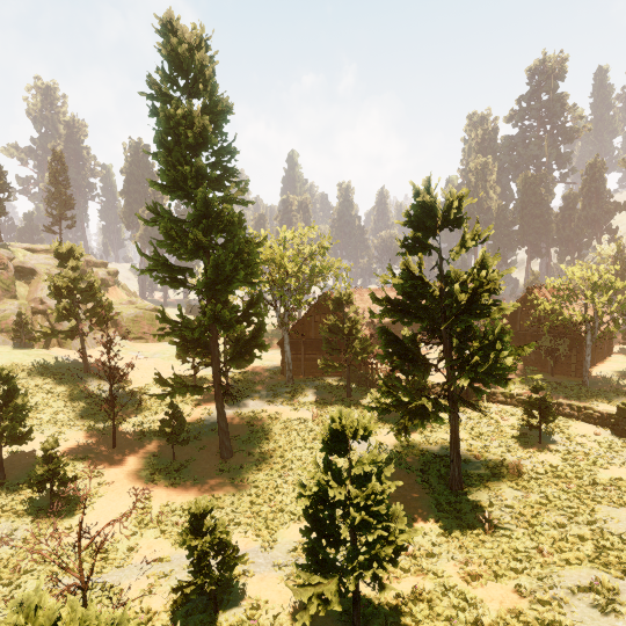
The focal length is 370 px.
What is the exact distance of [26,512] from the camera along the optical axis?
16.9m

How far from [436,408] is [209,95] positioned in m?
19.0

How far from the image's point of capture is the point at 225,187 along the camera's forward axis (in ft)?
76.4

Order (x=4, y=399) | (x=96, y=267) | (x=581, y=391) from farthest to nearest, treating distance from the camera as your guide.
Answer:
(x=96, y=267) → (x=581, y=391) → (x=4, y=399)

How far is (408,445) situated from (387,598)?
11.1 meters

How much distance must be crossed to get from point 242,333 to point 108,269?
42475mm

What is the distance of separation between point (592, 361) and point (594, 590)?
110 ft

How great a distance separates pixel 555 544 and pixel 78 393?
31.6 metres

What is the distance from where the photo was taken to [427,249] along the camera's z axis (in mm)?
16413

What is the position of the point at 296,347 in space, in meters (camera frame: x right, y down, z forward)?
(-1.71, 3.45, 36.66)

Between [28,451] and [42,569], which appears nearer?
[42,569]

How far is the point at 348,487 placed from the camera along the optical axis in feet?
30.2

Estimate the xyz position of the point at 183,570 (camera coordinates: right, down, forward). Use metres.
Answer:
(-4.67, 9.31, 13.07)

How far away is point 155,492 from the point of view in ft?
63.5

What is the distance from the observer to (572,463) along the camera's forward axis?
1932 cm

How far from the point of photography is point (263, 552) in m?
14.5

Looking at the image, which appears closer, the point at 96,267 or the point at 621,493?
the point at 621,493

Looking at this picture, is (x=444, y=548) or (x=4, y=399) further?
(x=4, y=399)

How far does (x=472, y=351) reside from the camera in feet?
46.4

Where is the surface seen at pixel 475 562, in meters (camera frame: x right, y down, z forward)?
(5.53, 8.53, 12.59)

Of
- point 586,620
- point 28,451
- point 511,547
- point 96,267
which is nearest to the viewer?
point 586,620

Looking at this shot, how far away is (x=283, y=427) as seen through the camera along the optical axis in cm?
2541

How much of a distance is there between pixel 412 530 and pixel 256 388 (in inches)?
952
